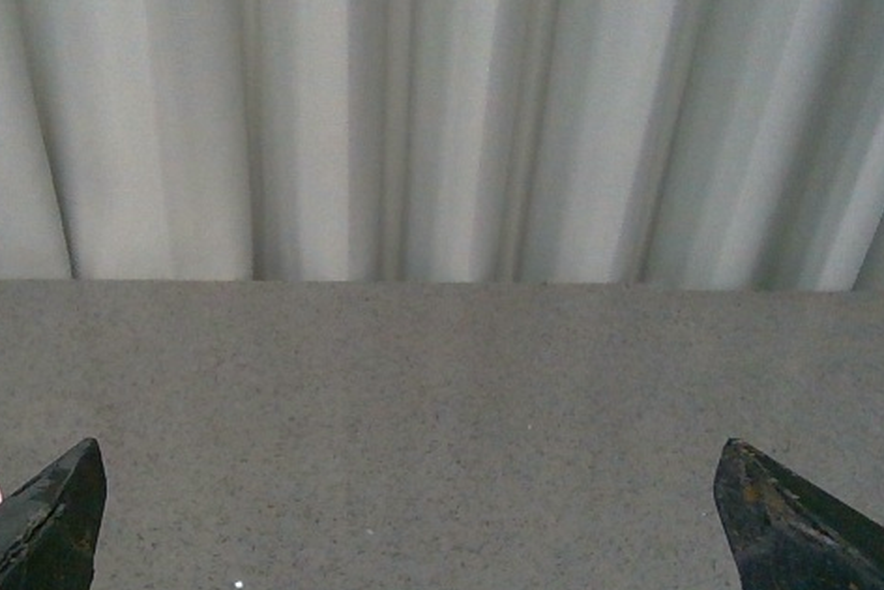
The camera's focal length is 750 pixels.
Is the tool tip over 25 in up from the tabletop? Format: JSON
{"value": false}
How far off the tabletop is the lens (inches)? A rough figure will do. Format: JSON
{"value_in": 14}
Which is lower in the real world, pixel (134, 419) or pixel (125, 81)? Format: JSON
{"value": "pixel (134, 419)"}
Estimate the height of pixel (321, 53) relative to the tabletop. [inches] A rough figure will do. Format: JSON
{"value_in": 8}
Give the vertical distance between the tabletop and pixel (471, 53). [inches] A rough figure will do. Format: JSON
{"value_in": 8}
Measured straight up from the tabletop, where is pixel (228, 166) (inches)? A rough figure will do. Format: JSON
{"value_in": 4}
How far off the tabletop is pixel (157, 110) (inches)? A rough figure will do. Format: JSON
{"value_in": 7}
